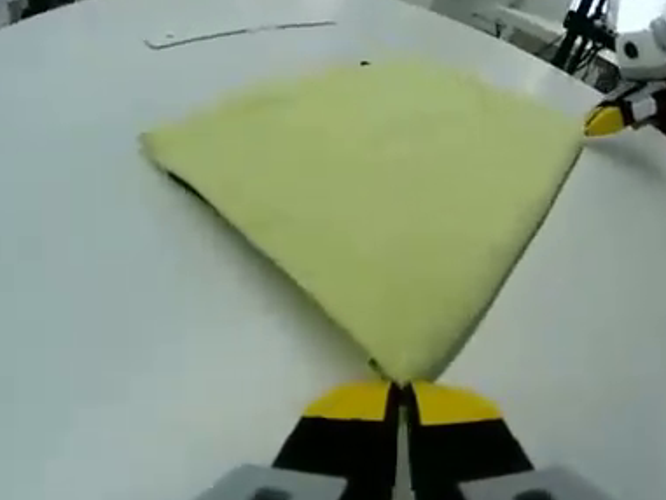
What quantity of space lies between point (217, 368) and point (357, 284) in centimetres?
6.6

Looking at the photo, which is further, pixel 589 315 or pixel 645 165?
pixel 645 165

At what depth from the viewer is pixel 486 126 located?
0.284m

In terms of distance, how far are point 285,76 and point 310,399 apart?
0.930 ft

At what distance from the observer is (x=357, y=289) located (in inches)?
5.86

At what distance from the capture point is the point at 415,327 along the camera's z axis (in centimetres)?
13.9

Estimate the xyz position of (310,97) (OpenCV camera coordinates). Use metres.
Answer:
(-0.021, -0.118, 0.270)

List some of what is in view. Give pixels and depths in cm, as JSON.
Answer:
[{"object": "plain pale-yellow fabric garment", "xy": [383, 187], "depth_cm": 19.9}]

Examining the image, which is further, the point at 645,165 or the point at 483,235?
the point at 645,165

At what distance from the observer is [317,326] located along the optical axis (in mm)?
148

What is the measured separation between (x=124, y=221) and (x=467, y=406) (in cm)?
17.8

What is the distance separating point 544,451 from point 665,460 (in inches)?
2.99

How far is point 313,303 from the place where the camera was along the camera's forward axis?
0.505ft

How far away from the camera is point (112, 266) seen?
154 mm

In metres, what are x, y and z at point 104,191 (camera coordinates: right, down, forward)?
(-0.137, -0.031, 0.184)

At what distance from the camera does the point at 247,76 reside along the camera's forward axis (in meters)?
0.302

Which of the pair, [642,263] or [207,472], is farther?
[642,263]

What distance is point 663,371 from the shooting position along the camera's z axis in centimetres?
13.4
